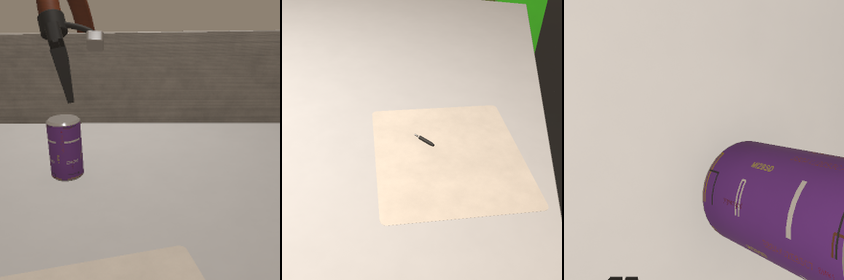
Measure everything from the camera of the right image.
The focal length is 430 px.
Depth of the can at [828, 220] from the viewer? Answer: ~18.3 cm.
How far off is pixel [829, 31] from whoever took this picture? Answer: ~31.8 cm.
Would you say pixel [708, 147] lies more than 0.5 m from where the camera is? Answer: No.
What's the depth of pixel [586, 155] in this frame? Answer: ~23.6 cm.
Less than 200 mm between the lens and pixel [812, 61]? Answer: No.
